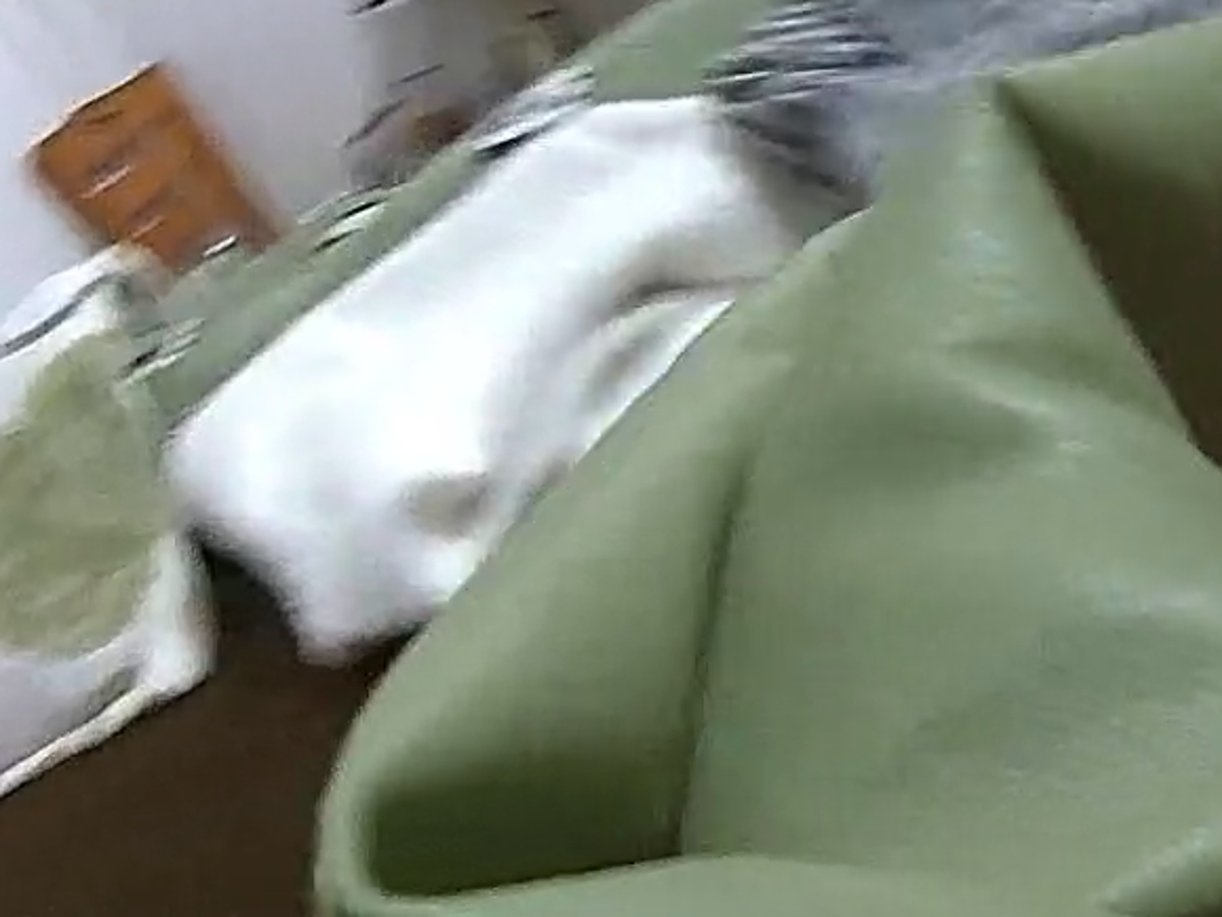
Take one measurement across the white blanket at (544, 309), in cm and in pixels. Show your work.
Real size ~ 37.3 cm
Edges: (250, 568), (736, 141)
Size in pixels = sqrt((736 - 250)**2 + (568 - 141)**2) = 647 px
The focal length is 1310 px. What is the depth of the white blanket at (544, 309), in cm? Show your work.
Depth = focal length * real size / size in pixels = 1310 * 37.3 / 647 = 75.5 cm
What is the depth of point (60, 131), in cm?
202.9
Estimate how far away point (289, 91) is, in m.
2.336
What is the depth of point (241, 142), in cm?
238.8
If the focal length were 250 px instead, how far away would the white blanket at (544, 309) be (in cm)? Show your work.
Depth = focal length * real size / size in pixels = 250 * 37.3 / 647 = 14.4 cm
